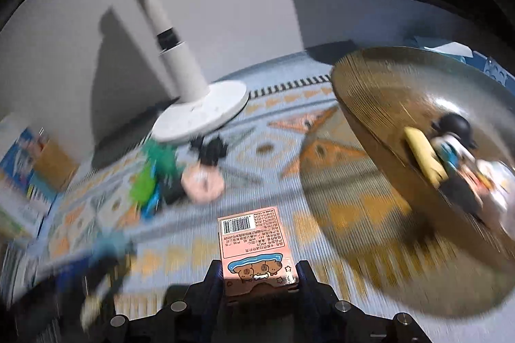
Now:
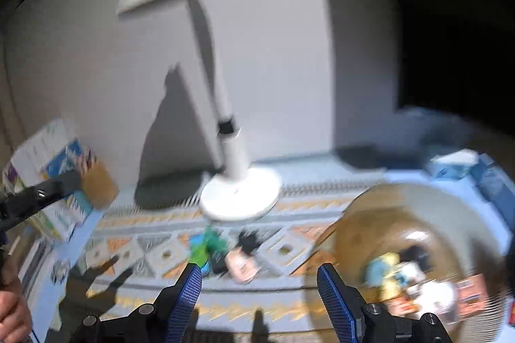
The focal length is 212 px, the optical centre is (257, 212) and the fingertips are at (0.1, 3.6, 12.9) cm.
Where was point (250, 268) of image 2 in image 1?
[215, 181]
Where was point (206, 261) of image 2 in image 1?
[154, 191]
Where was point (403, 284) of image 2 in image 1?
[454, 160]
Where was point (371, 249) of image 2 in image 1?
[391, 128]
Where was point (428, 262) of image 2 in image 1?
[471, 135]
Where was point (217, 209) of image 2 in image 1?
[171, 132]
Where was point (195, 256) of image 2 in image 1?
[137, 187]
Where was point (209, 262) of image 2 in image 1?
[160, 192]
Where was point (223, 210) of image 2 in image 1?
[178, 131]
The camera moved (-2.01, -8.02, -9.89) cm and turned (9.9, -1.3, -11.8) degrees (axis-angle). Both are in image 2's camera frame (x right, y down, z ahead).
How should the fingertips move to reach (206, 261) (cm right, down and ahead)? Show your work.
Same point in image 1: (154, 191)
Lens distortion: too large to triangulate
Estimated depth ≈ 29.1 cm
Right of the camera ≈ -7.3 cm
Down from the camera ≈ 7.0 cm
From the fingertips = (right, down, depth) − fingertips = (-7.3, 7.0, 29.1) − (0.1, 3.6, 12.9) = (-7.4, 3.4, 16.2) cm
Between the fingers? no
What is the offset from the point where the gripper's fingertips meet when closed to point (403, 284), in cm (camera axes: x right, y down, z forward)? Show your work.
Same point in image 1: (454, 160)
Lens distortion: too large to triangulate
Estimated depth ≈ 20.9 cm
Right of the camera ≈ 18.5 cm
Down from the camera ≈ 9.2 cm
From the fingertips = (right, down, depth) − fingertips = (18.5, 9.2, 20.9) − (0.1, 3.6, 12.9) = (18.4, 5.6, 8.0) cm
Between the fingers? no
